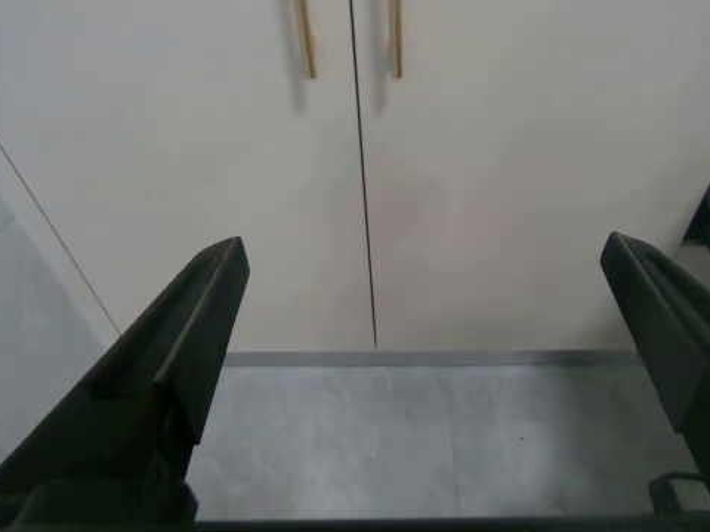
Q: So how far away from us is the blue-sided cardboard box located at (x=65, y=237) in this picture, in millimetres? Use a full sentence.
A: I don't see a blue-sided cardboard box.
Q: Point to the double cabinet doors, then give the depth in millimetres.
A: (x=364, y=163), 550 millimeters
